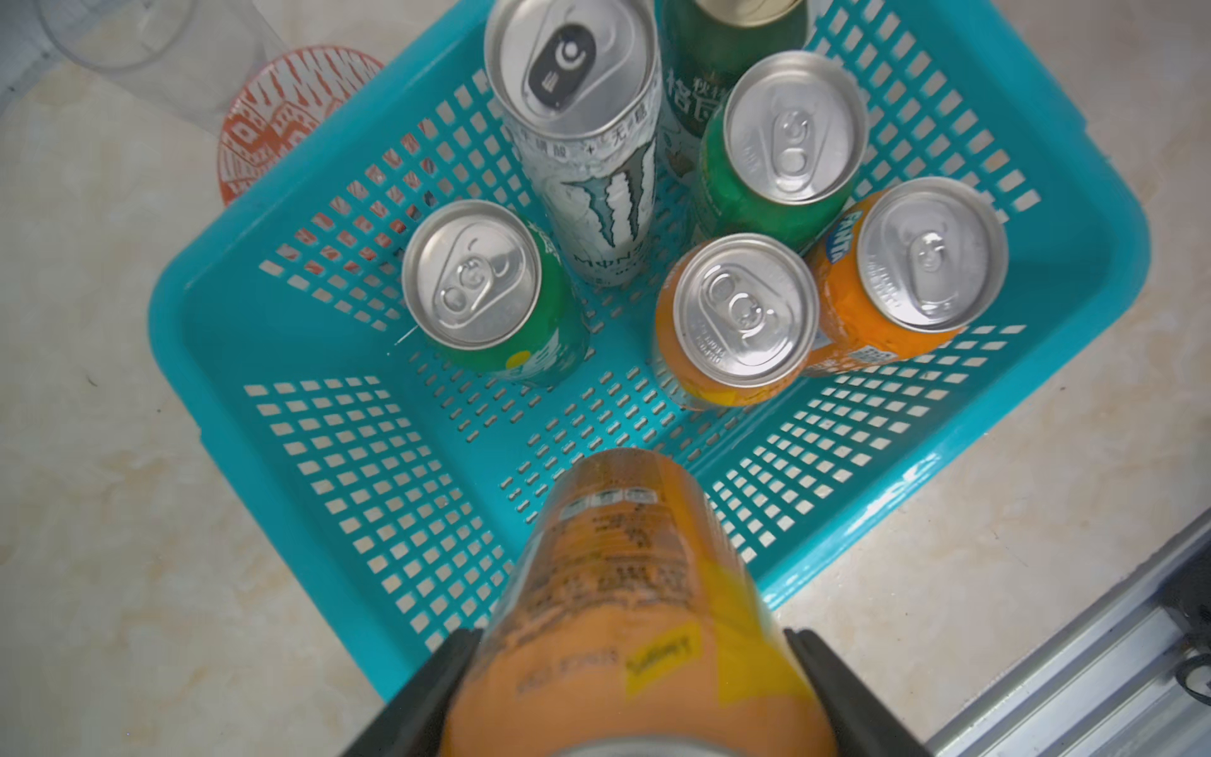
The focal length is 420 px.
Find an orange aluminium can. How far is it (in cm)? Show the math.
Position in the image: (910, 261)
Edge pixels: (880, 192), (916, 355)
Apparent span = √((916 − 880)² + (355 − 192)²) = 167 px
Actual span ≈ 5.9 cm
Distance = focal length × actual span ÷ apparent span = 420 × 5.9 ÷ 167 = 14.8 cm
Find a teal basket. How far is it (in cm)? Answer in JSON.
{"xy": [393, 463], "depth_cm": 23.5}
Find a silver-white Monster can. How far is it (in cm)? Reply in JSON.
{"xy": [569, 53], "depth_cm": 12.6}
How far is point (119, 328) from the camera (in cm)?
28.4
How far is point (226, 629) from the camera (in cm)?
27.9
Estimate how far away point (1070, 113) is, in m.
0.16
